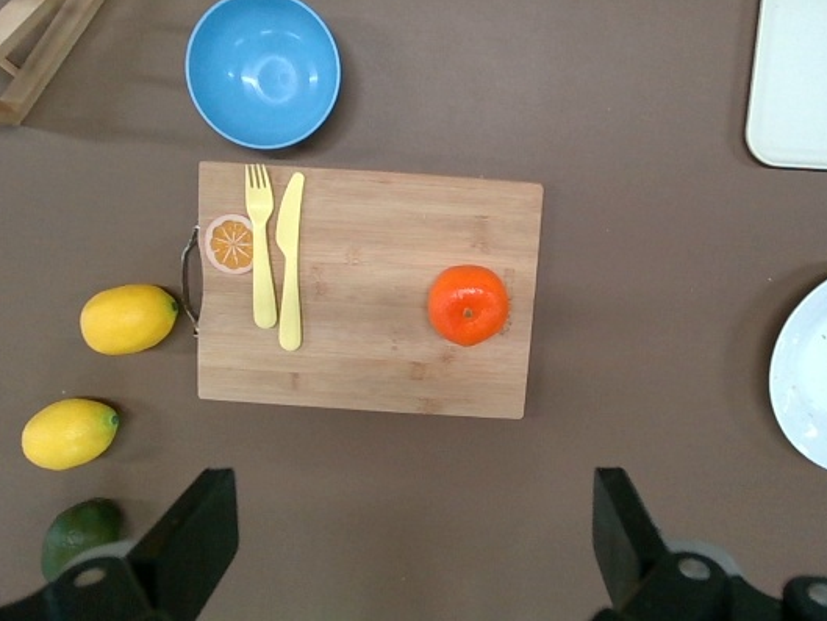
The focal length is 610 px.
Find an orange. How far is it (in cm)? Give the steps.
Pixel: (469, 299)
Opposite edges: (429, 305), (508, 305)
Apparent size = 508 − 429 = 79 px
Real size ≈ 7.1 cm
Distance = focal length × real size ÷ apparent size = 610 × 7.1 ÷ 79 = 54.8 cm
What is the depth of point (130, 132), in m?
0.576
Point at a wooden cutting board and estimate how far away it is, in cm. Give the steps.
Pixel: (379, 230)
Opposite edges: (203, 280), (534, 301)
Apparent size = √((534 − 203)² + (301 − 280)²) = 332 px
Real size ≈ 32.2 cm
Distance = focal length × real size ÷ apparent size = 610 × 32.2 ÷ 332 = 59.2 cm
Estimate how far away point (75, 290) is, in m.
0.596
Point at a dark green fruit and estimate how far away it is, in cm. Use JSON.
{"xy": [86, 526], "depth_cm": 58.1}
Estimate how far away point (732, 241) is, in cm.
60.0
